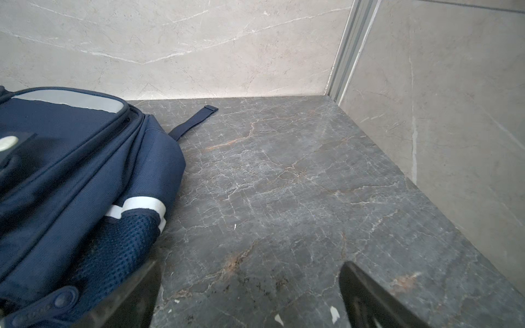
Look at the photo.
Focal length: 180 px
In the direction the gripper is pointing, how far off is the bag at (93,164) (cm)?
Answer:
Depth-wise, along the approach, the bag at (93,164) lies in front of the fingers by 8.9 cm.
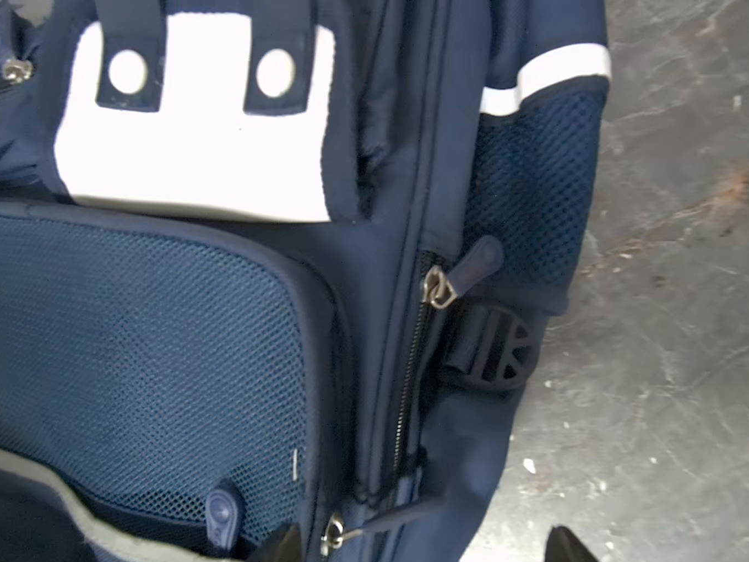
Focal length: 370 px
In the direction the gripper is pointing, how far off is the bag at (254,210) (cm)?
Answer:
Depth-wise, along the approach, the bag at (254,210) lies in front of the fingers by 7.7 cm.
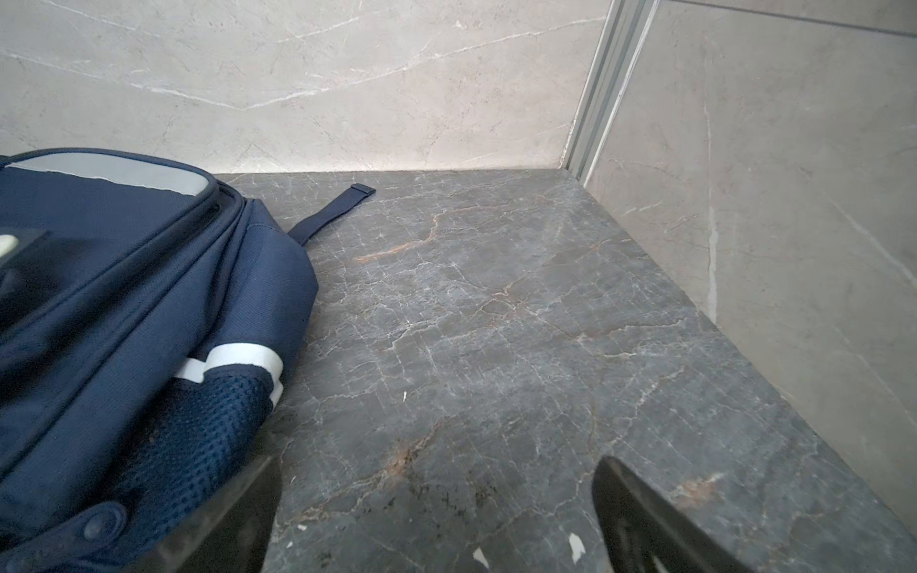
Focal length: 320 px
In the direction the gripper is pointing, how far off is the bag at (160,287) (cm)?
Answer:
Depth-wise, along the approach, the bag at (160,287) lies in front of the fingers by 8.7 cm.
